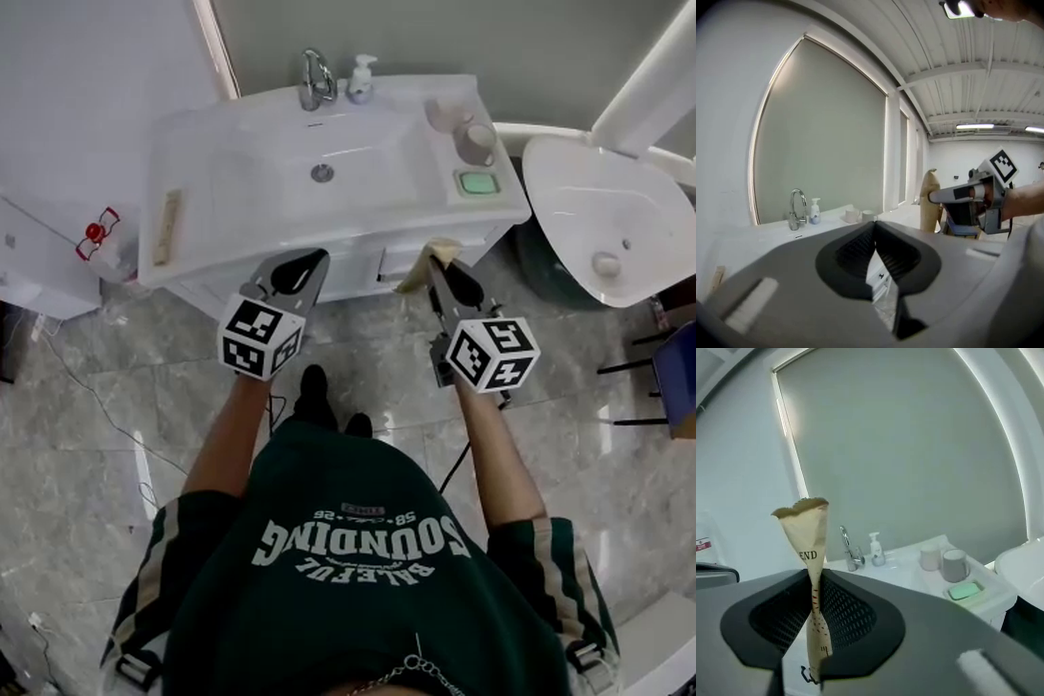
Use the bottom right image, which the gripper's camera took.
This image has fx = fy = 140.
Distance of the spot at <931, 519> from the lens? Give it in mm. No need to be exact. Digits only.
939

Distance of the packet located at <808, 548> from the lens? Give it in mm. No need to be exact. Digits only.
95

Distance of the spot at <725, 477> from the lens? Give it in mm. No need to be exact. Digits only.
759

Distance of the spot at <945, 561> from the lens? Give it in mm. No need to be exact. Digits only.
545

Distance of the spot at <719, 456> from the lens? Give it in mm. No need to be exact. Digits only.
726

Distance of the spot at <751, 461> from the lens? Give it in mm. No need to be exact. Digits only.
732

